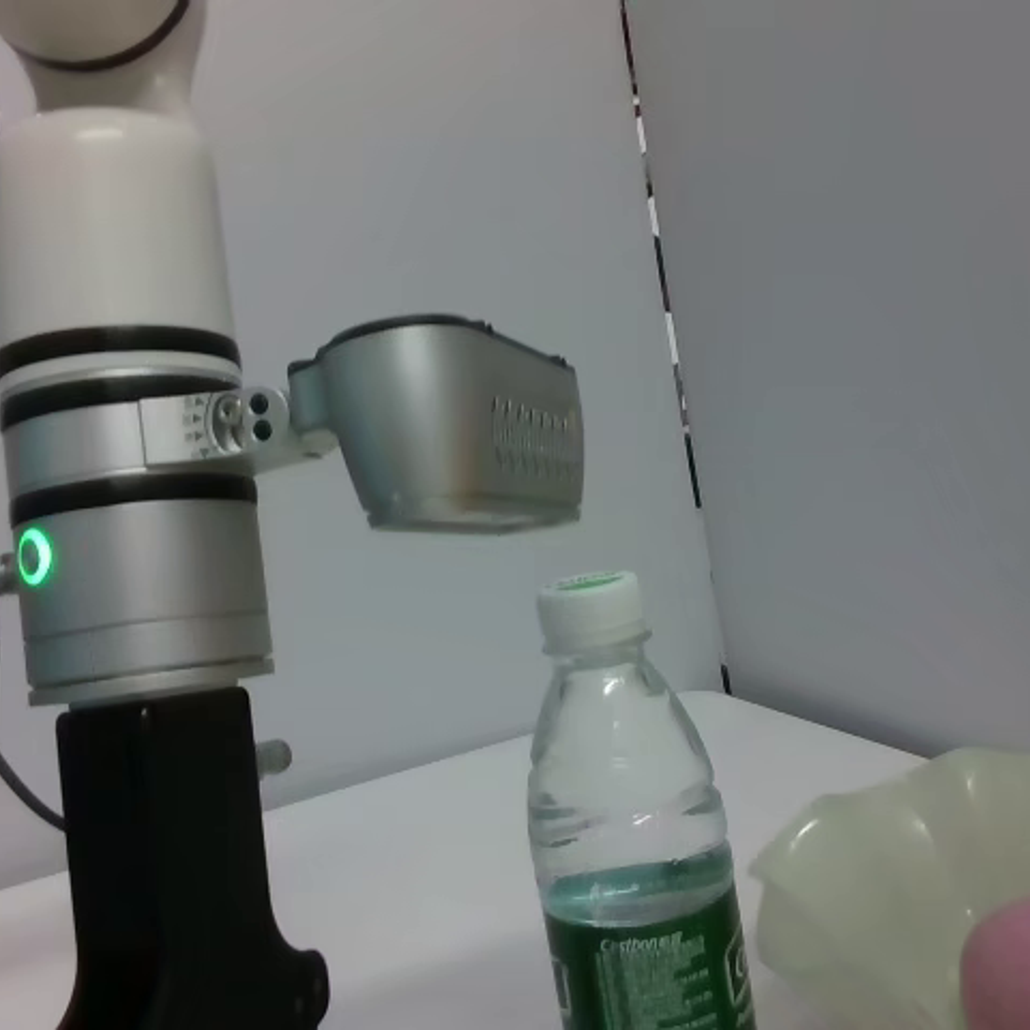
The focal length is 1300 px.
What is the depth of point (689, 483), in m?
0.906
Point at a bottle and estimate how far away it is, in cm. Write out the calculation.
Pixel: (625, 810)
Opposite edges: (531, 825), (718, 794)
Size in the image = sqrt((718 - 531)^2 + (825 - 794)^2) = 190 px
True size ≈ 5.6 cm
Distance = focal length * true size / size in the image = 1300 * 5.6 / 190 = 38.3 cm
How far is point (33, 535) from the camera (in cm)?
31.8
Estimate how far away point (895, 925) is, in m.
0.479
